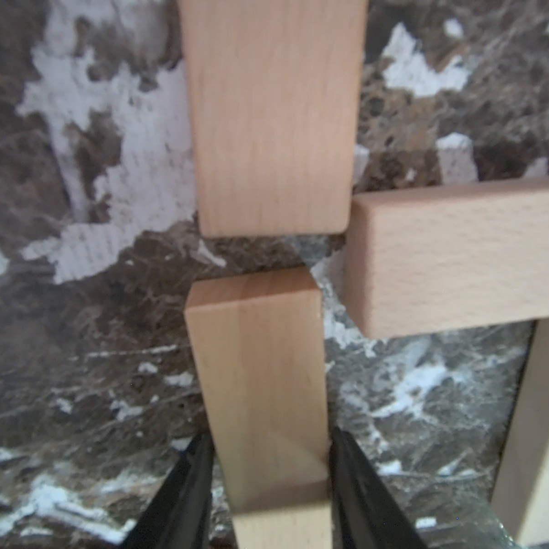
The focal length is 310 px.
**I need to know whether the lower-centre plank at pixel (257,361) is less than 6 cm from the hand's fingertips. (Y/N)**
Y.

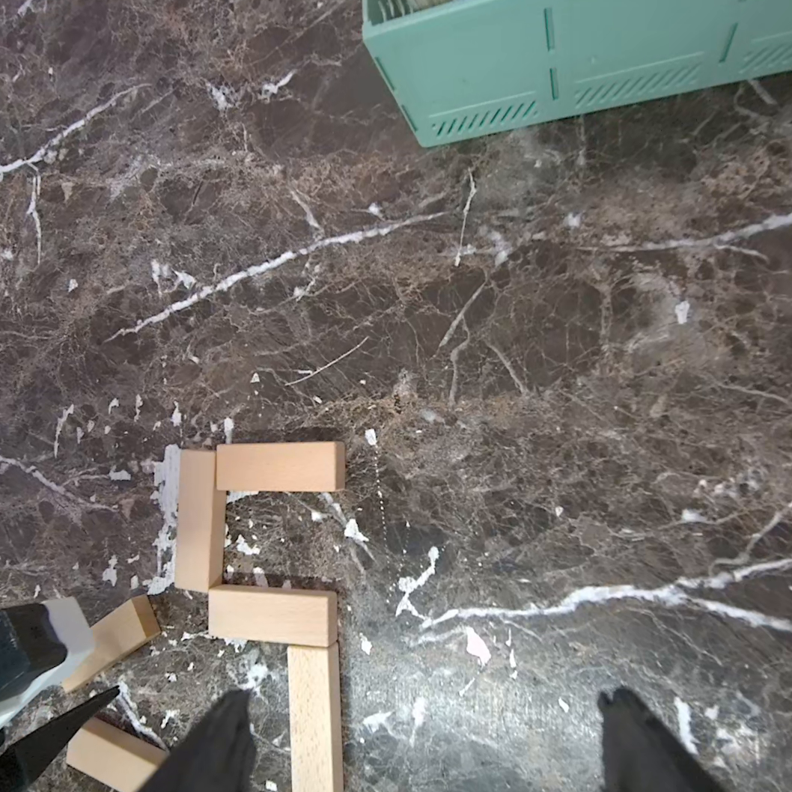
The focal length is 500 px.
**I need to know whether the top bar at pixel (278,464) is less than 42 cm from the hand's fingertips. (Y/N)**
Y.

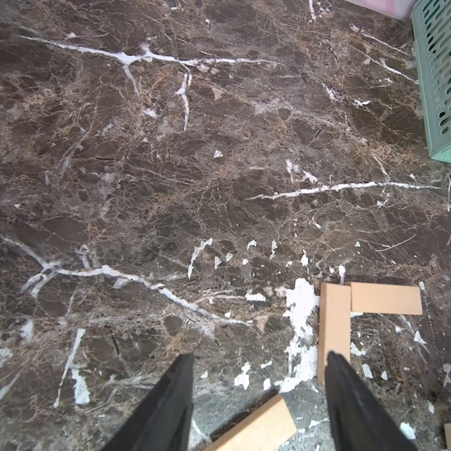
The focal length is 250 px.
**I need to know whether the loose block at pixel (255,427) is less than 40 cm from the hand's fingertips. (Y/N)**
Y.

